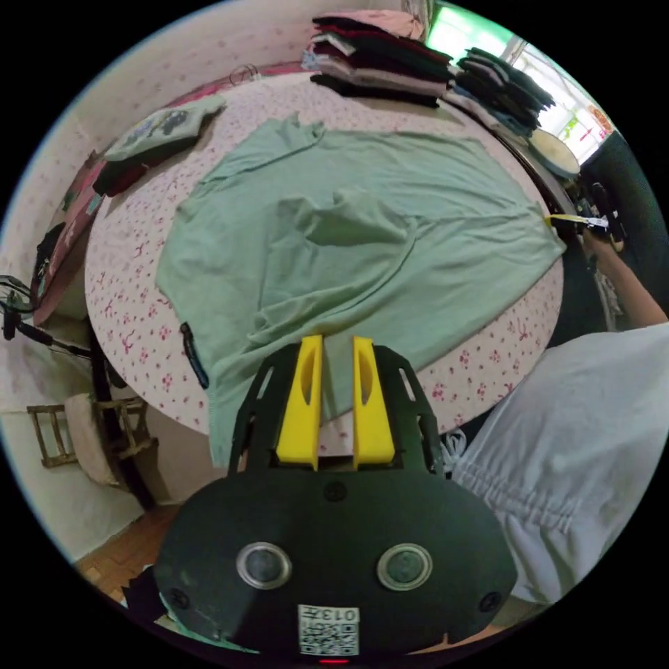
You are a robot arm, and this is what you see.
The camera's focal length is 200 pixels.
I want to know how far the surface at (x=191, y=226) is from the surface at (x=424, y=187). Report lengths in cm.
Roughly 36 centimeters.

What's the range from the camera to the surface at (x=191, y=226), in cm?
Roughly 21 centimeters.

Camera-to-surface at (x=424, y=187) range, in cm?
Roughly 24 centimeters.

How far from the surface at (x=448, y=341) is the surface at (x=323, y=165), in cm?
Roughly 31 centimeters.

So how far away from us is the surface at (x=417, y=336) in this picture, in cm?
Roughly 21 centimeters.

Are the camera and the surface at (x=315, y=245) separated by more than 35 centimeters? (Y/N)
N.

